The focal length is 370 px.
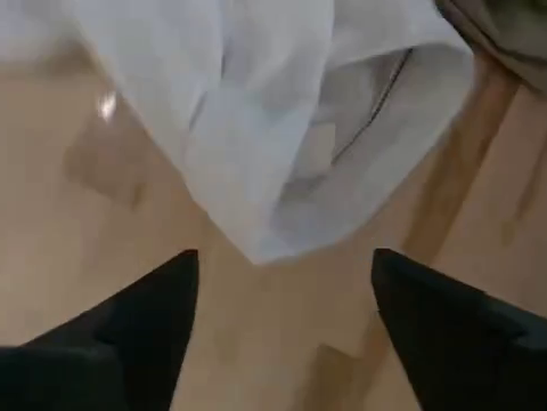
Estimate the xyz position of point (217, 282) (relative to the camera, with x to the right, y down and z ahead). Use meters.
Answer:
(-0.035, 0.047, 0.224)

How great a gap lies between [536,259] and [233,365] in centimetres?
22.8

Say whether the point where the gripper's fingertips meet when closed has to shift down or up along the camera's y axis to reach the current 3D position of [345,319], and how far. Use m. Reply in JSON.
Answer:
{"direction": "down", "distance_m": 0.055}

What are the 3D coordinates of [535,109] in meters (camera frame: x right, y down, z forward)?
(0.187, -0.069, 0.269)

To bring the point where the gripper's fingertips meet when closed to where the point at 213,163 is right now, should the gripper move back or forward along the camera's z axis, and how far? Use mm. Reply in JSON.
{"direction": "forward", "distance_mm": 50}

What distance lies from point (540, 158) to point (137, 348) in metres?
0.307

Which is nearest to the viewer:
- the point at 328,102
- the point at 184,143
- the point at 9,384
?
the point at 9,384

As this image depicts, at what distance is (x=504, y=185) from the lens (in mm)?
267

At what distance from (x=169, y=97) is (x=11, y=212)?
0.384ft

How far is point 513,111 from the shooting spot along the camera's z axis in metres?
0.266

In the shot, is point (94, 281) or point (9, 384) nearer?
point (9, 384)

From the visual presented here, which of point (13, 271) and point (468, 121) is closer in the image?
point (13, 271)

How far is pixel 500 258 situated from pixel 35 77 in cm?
32.0

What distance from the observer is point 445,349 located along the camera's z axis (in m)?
0.075

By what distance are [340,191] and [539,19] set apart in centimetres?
16.9

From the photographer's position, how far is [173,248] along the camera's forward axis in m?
0.218

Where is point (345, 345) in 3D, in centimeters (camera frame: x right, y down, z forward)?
(4.7, 9.1, 24.2)

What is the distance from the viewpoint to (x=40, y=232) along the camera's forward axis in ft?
0.661

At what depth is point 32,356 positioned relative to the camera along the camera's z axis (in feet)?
0.123

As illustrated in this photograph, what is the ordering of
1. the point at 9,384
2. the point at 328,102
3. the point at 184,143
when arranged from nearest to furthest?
the point at 9,384 → the point at 184,143 → the point at 328,102

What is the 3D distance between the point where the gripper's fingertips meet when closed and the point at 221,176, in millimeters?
67

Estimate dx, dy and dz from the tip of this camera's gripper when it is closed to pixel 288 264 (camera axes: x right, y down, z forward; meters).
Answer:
(0.003, 0.018, 0.124)

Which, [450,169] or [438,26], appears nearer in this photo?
[438,26]

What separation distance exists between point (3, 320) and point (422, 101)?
26.8 centimetres

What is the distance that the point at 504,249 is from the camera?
26.7 centimetres

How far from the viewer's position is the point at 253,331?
0.229 metres

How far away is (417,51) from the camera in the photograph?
204 mm
